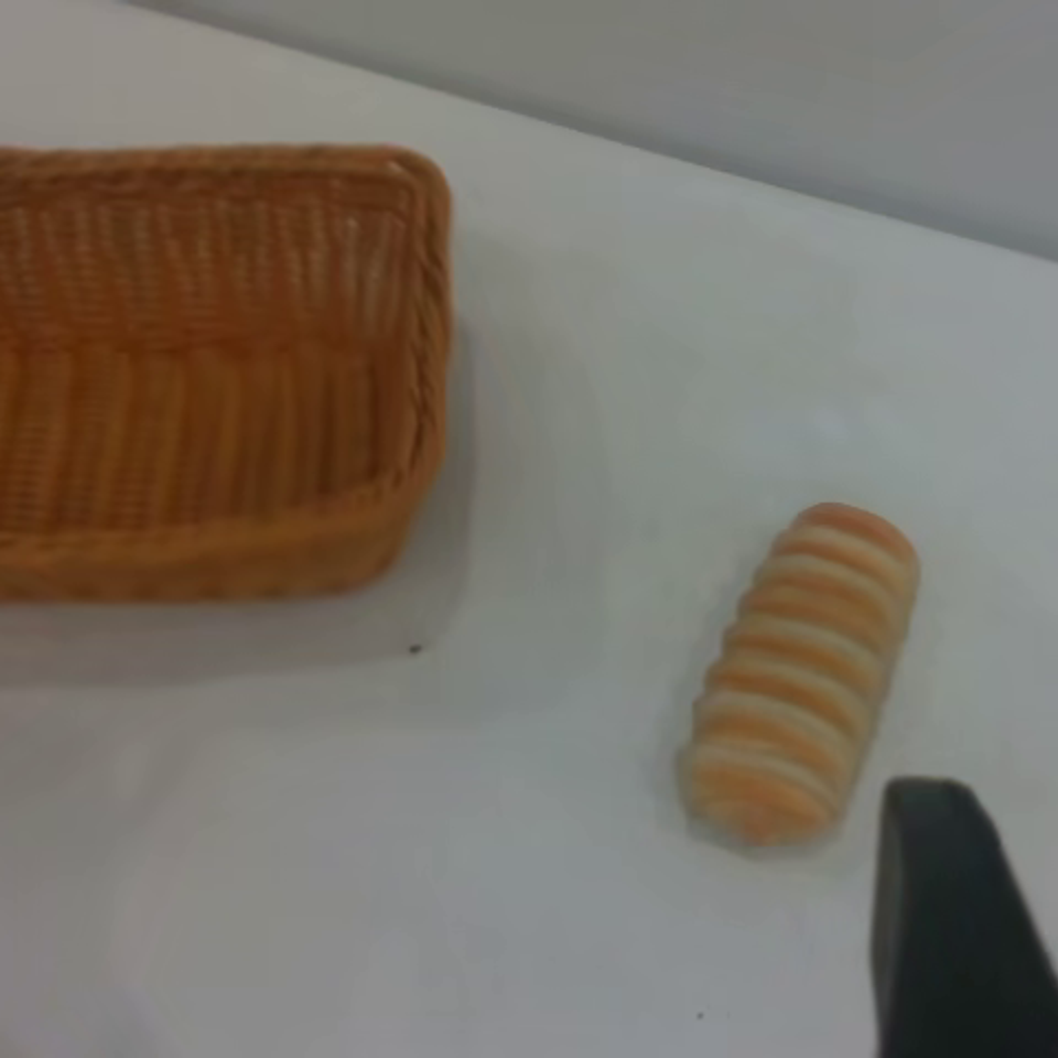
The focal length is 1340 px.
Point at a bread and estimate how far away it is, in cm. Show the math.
Location: (801, 677)
Edges: (723, 645), (879, 705)
Size in the image = sqrt((879 - 723)**2 + (705 - 645)**2) = 167 px
True size ~ 6.1 cm
Depth = focal length * true size / size in the image = 1340 * 6.1 / 167 = 48.9 cm
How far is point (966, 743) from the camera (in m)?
0.516
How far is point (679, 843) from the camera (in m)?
0.489
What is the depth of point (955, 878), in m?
0.104
